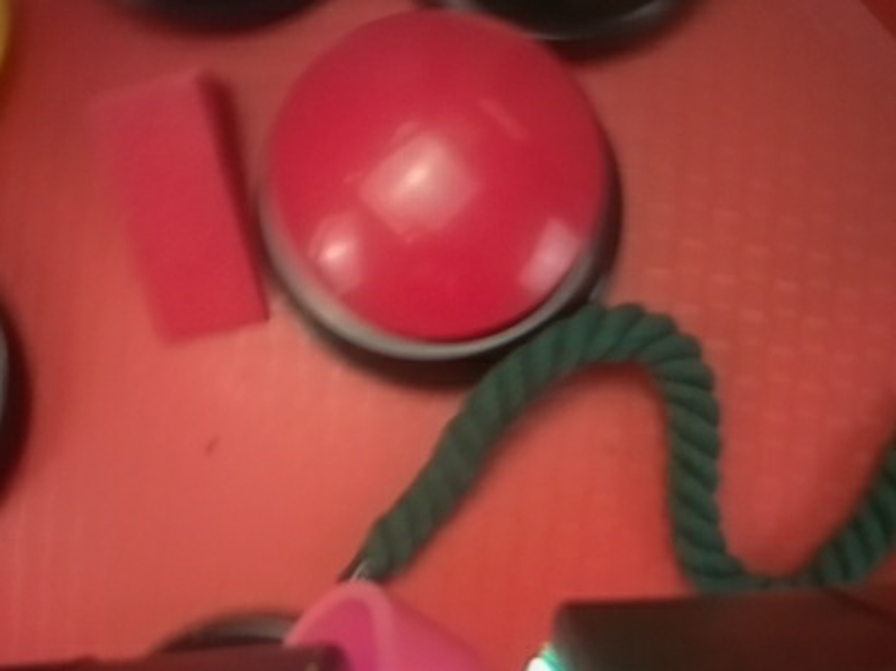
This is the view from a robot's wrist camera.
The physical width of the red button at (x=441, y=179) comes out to 7.7 centimeters.
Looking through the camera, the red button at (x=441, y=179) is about 15.1 centimeters away.
